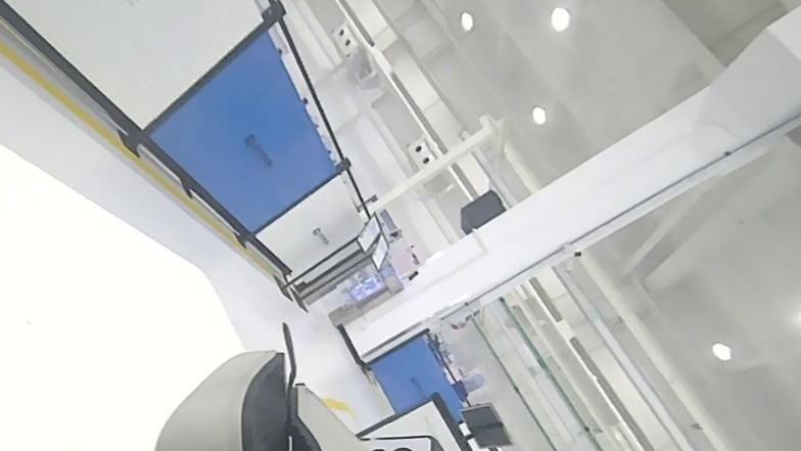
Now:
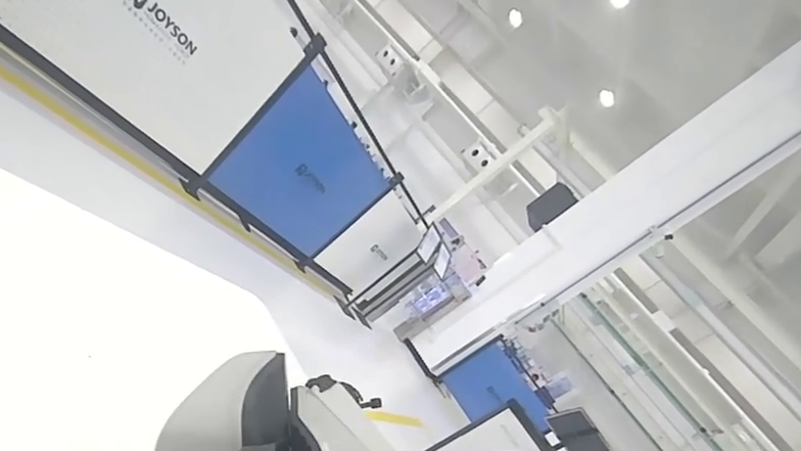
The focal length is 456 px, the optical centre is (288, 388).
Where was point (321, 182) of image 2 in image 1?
[269, 156]
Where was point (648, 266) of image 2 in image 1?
[558, 278]
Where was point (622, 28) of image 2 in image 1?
[559, 50]
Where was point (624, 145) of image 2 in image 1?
[550, 163]
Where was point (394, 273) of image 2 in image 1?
[334, 259]
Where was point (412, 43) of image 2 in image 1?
[368, 27]
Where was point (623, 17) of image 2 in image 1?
[561, 41]
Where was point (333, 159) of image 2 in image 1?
[282, 134]
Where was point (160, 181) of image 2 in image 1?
[97, 130]
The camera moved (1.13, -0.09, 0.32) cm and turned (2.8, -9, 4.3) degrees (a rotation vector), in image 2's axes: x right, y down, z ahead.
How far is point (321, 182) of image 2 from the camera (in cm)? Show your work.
Match in image 1: (269, 156)
Lens distortion: small
Corrected for the turn = (269, 156) rotated by (-2.8, 9, -4.3) degrees = (324, 182)
Shift in x = 324 - 321 = 3 px, too small to triangulate
Depth: about 296.6 cm
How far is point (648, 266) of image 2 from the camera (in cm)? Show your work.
Match in image 1: (558, 278)
Lens distortion: small
Corrected for the turn = (558, 278) rotated by (-2.8, 9, -4.3) degrees = (652, 265)
Shift in x = 652 - 648 = 4 px, too small to triangulate
Depth: about 420.1 cm
